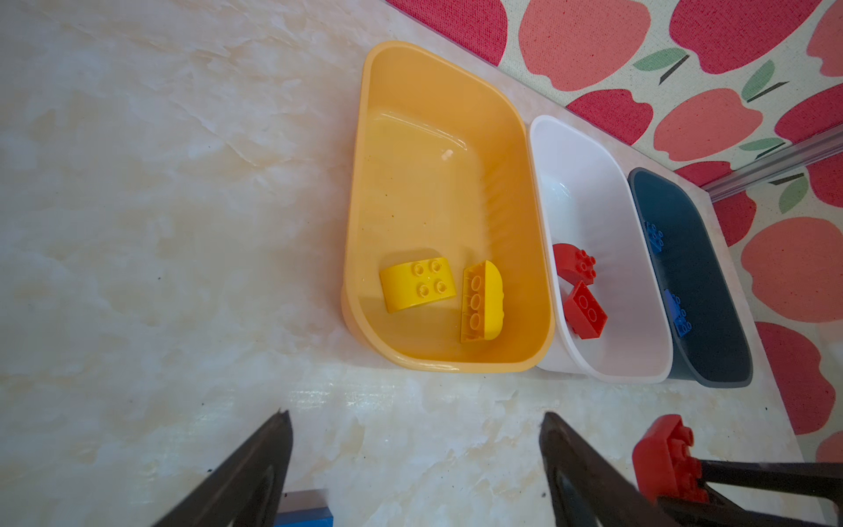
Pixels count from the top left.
Because of the white bin near <589, 213>, which side of the frame is the risky lane, right or left? right
An arrow drawn on the photo from the yellow lego brick near <414, 282> to the red lego near <586, 317> points which way horizontally, left or right? right
After img = np.fliplr(img), which side of the red lego near <586, 317> is the yellow lego brick near <414, 282> on, right or left? right
